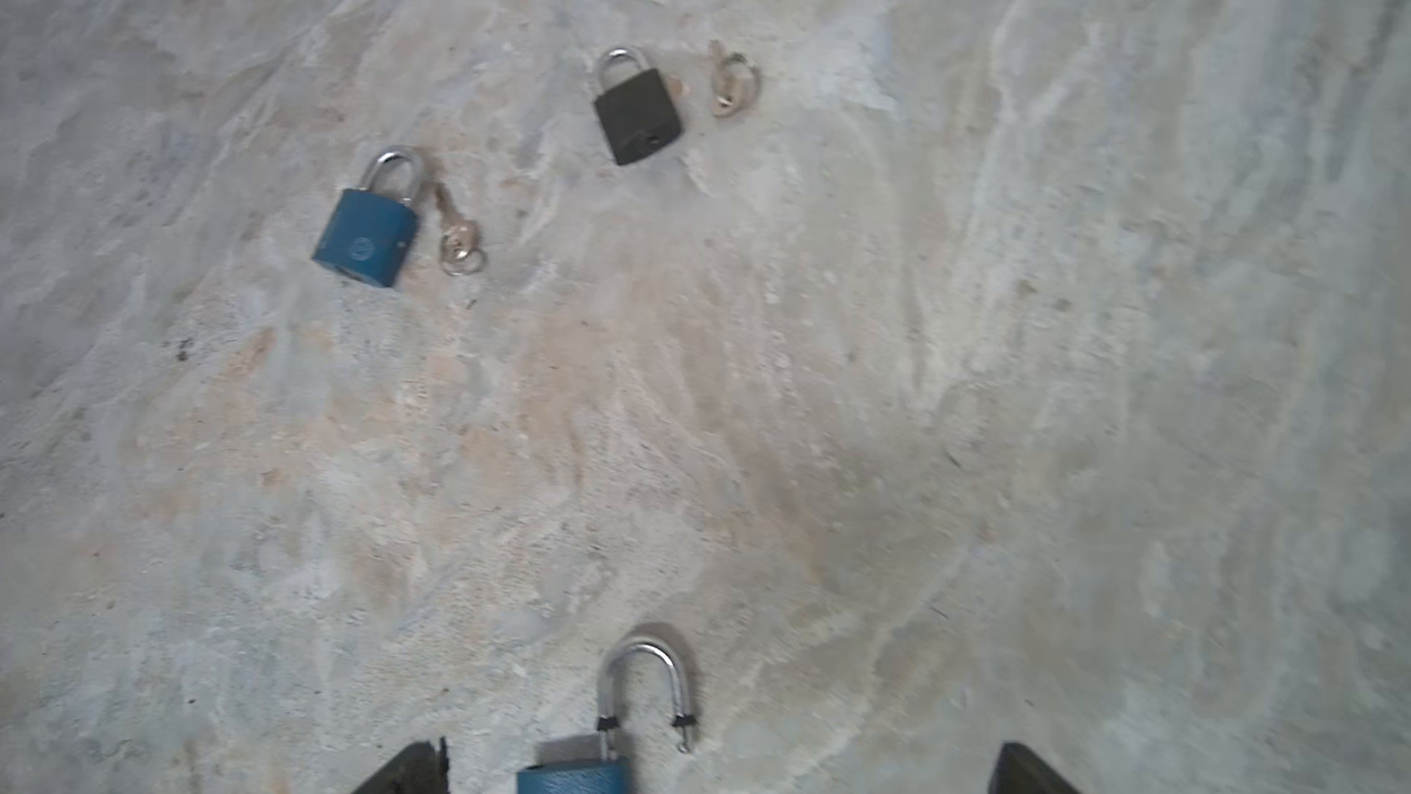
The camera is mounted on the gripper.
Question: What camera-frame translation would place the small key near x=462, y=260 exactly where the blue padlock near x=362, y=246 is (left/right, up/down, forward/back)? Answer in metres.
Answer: 0.041 left, then 0.004 up, then 0.006 back

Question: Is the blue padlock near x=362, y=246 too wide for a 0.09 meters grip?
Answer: No.

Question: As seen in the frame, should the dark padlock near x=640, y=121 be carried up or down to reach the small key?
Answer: down

